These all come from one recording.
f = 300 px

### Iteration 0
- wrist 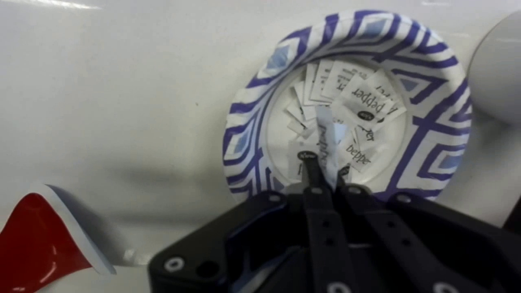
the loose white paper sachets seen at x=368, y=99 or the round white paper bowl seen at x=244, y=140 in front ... the round white paper bowl
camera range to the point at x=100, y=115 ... 18.4 cm
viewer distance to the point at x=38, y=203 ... 19.1 cm

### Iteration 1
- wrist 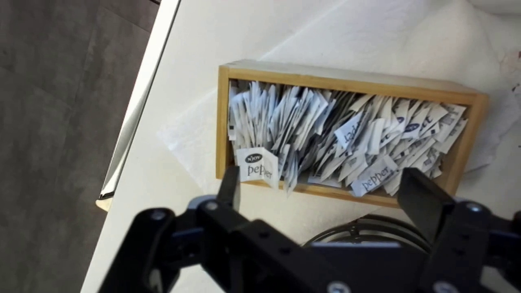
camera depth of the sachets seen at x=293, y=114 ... 21.1 cm
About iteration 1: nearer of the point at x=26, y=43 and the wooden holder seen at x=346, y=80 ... the wooden holder seen at x=346, y=80
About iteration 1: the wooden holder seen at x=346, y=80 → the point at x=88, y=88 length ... 126.6 cm
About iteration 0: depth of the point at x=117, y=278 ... 23.8 cm
